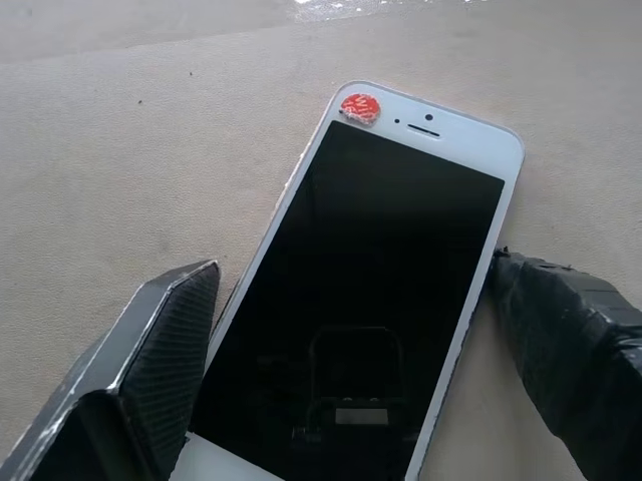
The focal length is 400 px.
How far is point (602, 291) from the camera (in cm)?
6.9
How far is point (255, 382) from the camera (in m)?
0.093
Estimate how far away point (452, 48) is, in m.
0.136
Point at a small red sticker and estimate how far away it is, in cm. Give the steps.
Pixel: (360, 106)
Opposite edges: (344, 100), (379, 114)
Size in pixels = √((379 - 344)² + (114 - 100)²) = 38 px
Actual size ≈ 1.1 cm
Depth = focal length × actual size / size in pixels = 400 × 1.1 / 38 = 11.6 cm
